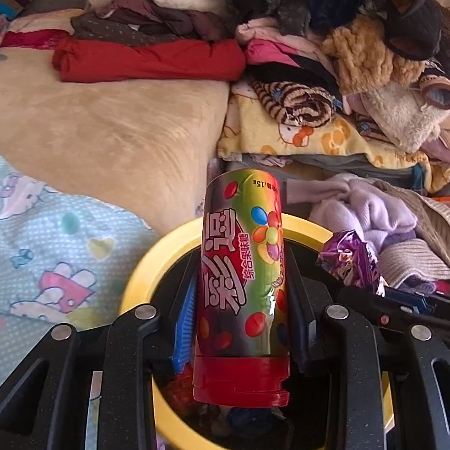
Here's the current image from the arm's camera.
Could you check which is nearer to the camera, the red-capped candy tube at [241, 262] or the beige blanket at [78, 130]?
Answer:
The red-capped candy tube, by the look of it.
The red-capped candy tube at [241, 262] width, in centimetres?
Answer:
Close to 3.1 cm.
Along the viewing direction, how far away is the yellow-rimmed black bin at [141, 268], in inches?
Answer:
It's 8.8 in away.
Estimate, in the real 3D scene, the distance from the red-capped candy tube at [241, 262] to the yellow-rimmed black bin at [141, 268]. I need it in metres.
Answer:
Around 0.159 m, point to point.
